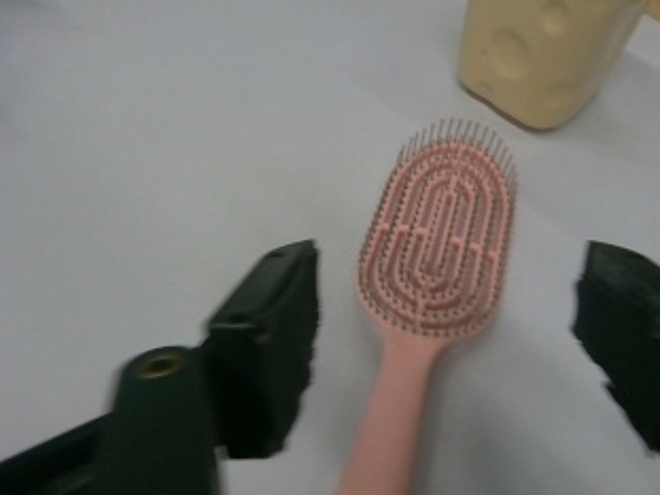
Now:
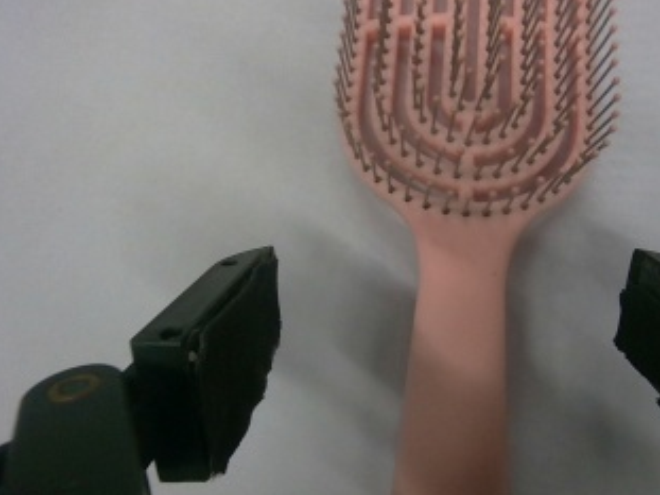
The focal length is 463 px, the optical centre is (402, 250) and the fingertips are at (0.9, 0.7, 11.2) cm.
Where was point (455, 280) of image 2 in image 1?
[402, 365]
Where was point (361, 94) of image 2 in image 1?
[371, 260]
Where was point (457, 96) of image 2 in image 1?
[422, 271]
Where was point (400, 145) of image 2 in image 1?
[386, 290]
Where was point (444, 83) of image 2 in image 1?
[417, 264]
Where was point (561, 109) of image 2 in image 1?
[478, 290]
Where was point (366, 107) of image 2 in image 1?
[372, 267]
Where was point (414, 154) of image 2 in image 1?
[393, 296]
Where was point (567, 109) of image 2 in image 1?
[482, 291]
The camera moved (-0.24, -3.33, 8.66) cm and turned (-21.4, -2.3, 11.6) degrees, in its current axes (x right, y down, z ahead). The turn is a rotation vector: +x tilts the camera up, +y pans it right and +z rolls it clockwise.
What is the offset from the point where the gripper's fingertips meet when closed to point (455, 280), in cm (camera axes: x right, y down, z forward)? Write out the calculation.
In image 1: (402, 365)
Lens distortion: small
Corrected for the turn = (402, 365) rotated by (21.4, 2.3, -11.6) degrees = (426, 186)
Parallax in y = 186 - 280 = -94 px
Pixels from centre = 186 - 250 = -64 px
Depth = (focal length · move down - pixels from centre · move ahead) / parallax = (463 · (-3.33) - (-64) · 8.66) / (-94) = (-1541.79 - (-554.24)) / (-94) = -987.55 / (-94) = 10.5 cm
Right of the camera = (x - centre x) · depth / focal length = (455 - 402) · 10.5 / 463 = 1.2 cm
Down from the camera = (y - centre y) · depth / focal length = (280 - 250) · 10.5 / 463 = 0.7 cm
From the fingertips = (right, down, depth) - fingertips = (1.2, 0.7, 10.5) - (0.9, 0.7, 11.2) = (0.3, 0.0, -0.7) cm
Between the fingers? yes
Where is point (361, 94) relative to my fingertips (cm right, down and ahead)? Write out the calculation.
In image 1: (371, 260)
Lens distortion: small, but the shift is too small to rely on once the turn is undone
Depth by eye ≈ 12.8 cm
Right of the camera = (x - centre x) · depth / focal length = (361 - 402) · 12.8 / 463 = -1.1 cm
Down from the camera = (y - centre y) · depth / focal length = (94 - 250) · 12.8 / 463 = -4.3 cm
From the fingertips = (right, down, depth) - fingertips = (-1.1, -4.3, 12.8) - (0.9, 0.7, 11.2) = (-2.0, -5.0, 1.6) cm
Between the fingers? no
